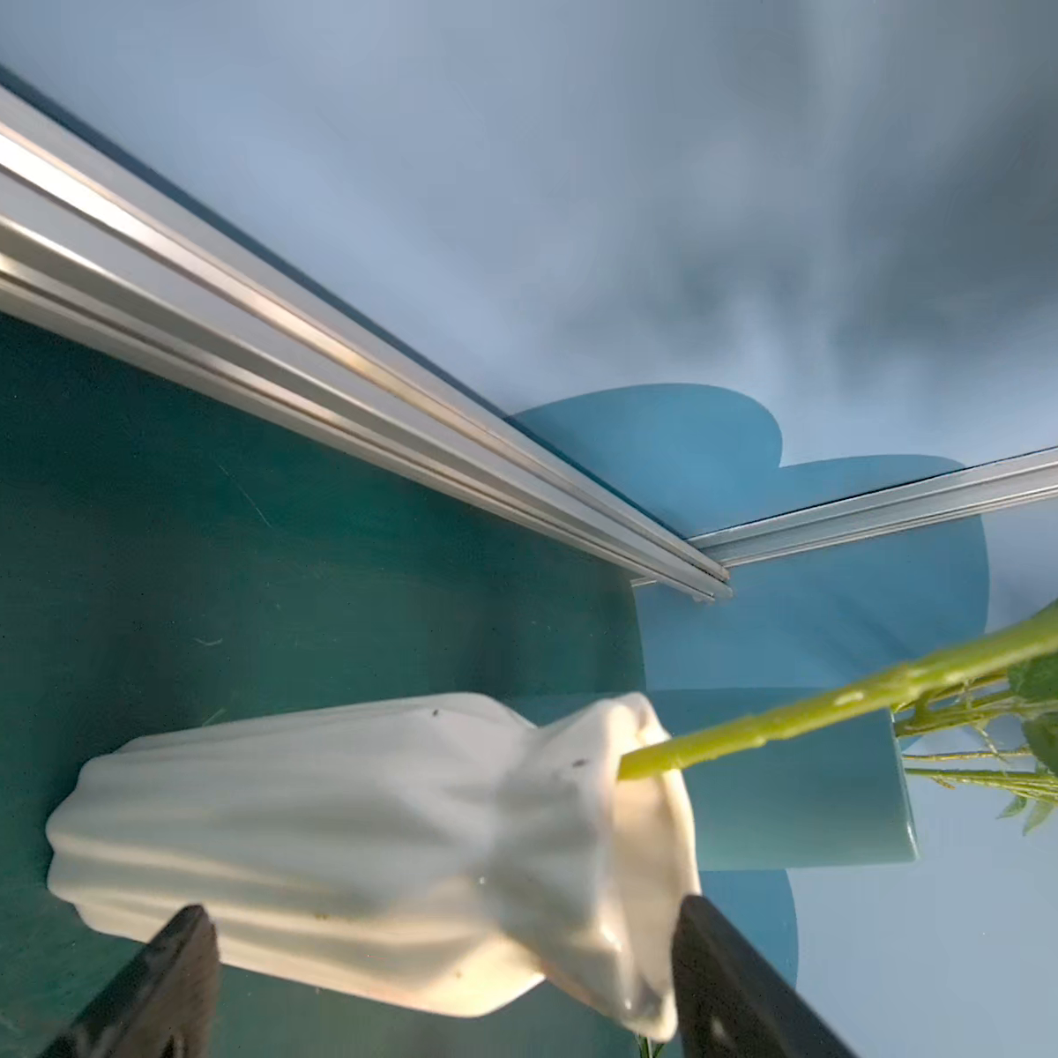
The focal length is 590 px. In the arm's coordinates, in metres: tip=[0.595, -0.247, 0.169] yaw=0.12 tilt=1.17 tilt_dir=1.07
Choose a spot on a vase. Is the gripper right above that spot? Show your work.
Vase: at (368, 824)
Where the gripper would land: (396, 903)
Error right in the picture ≈ 0.001 m
Error up in the picture ≈ 0.012 m
Picture right, in the arm's axes = (cos(yaw), sin(yaw)) = (cos(0.12), sin(0.12)) = (0.993, 0.120)
Picture up, in the arm's axes = (-sin(yaw), cos(yaw)) = (-0.120, 0.993)
Move = error right × picture right + error up × picture up = 0.001 × (0.993, 0.120) + 0.012 × (-0.120, 0.993) = (0.000, 0.012) m
Target = tip + move = (0.595, -0.247) + (0.000, 0.012) = (0.595, -0.235) m
Length of the move = √(0.000² + 0.012²) = 0.012 m
Lined up (within 0.02 m)? 0.012 < 0.02, so yes
